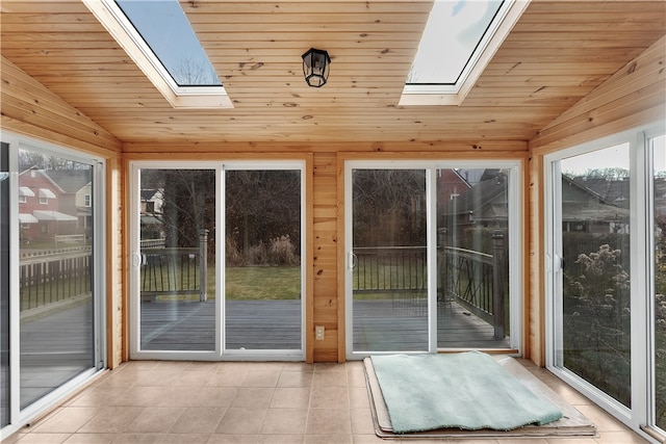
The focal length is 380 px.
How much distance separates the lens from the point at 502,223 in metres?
3.70

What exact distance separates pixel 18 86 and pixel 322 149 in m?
2.23

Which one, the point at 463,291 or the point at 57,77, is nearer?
the point at 57,77

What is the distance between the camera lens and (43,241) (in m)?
2.74

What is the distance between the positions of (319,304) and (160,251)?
63.3 inches

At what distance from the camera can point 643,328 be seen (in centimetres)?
238

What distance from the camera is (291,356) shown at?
11.9 feet

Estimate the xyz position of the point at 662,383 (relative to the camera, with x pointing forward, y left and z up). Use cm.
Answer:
(231, -200, -98)

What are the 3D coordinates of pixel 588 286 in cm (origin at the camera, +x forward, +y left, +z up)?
(293, -196, -50)

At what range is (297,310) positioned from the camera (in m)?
3.71

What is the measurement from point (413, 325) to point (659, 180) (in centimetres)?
222

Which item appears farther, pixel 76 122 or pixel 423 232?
pixel 423 232

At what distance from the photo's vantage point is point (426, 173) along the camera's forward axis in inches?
143

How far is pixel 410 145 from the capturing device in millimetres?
3559

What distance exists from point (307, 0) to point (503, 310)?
3.18 meters

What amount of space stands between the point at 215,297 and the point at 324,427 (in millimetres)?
1728

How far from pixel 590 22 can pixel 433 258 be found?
215cm

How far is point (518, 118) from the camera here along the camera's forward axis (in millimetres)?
3154

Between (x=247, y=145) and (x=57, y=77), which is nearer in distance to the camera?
(x=57, y=77)

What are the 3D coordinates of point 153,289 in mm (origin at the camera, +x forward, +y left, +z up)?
(3688, 1735, -654)

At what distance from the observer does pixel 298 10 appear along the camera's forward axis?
2062 mm

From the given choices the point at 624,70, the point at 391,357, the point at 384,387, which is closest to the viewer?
the point at 624,70

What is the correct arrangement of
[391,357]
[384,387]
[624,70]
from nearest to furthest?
1. [624,70]
2. [384,387]
3. [391,357]
